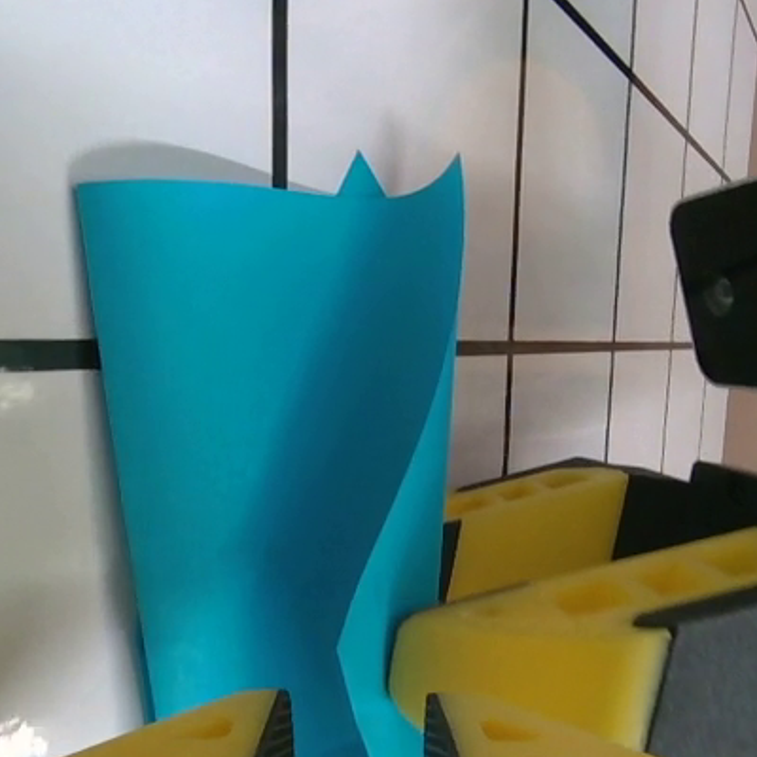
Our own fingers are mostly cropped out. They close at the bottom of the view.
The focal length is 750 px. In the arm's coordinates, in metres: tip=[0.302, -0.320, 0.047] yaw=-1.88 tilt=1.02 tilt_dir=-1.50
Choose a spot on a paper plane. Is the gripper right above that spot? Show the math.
Paper plane: pixel (258, 449)
Where the gripper would land: (174, 664)
Error right in the picture ≈ 0.017 m
Error up in the picture ≈ 0.030 m
Picture right, in the arm's axes = (cos(yaw), sin(yaw)) = (cos(-1.88), sin(-1.88)) = (-0.304, -0.953)
Picture up, in the arm's axes = (-sin(yaw), cos(yaw)) = (0.953, -0.304)
Move = error right * picture right + error up * picture up = 0.017 * (-0.304, -0.953) + 0.030 * (0.953, -0.304) = (0.023, -0.025) m
Target = tip + move = (0.302, -0.320) + (0.023, -0.025) = (0.325, -0.345) m
Length of the move = sqrt(0.023^2 + (-0.025)^2) = 0.034 m
Lined up (within 0.02 m)? 0.034 >= 0.02, so no
